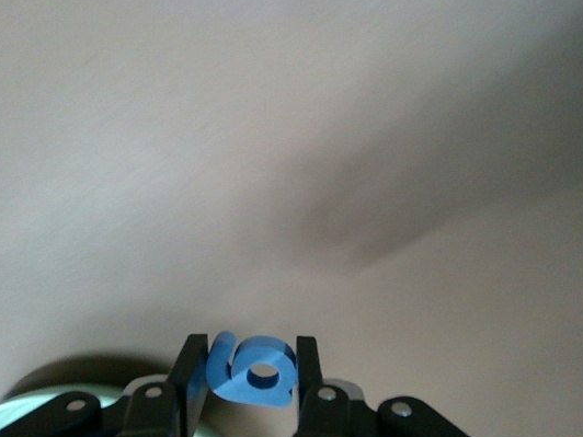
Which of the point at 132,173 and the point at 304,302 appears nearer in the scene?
the point at 132,173

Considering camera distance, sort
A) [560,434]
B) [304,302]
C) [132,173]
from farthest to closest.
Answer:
[560,434]
[304,302]
[132,173]

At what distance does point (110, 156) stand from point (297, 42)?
0.350 ft

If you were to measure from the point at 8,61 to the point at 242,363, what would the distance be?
179 millimetres

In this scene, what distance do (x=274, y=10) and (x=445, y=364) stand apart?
206 millimetres

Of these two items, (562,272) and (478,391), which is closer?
(562,272)

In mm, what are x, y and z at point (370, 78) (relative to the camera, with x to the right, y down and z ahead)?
(36, -64, 194)

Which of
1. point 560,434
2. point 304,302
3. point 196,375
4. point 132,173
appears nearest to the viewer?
point 196,375

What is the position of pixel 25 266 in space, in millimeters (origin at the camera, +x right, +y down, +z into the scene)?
(-147, 27, 230)

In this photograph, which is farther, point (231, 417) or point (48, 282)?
point (231, 417)

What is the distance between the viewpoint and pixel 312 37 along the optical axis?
189 millimetres

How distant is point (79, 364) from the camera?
0.818 ft

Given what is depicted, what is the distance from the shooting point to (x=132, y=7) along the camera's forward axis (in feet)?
0.611

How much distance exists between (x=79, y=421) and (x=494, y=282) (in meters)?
0.201

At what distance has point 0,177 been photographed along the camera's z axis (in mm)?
213

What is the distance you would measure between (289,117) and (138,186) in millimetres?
84

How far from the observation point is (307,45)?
0.190 m

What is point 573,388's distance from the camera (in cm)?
24.5

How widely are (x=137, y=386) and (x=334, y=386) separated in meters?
0.058

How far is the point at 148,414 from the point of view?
4.15 inches

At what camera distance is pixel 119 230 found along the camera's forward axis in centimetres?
22.1

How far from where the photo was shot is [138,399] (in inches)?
4.45

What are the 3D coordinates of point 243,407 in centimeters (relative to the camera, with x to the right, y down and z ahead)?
(-2.9, 11.4, 25.5)
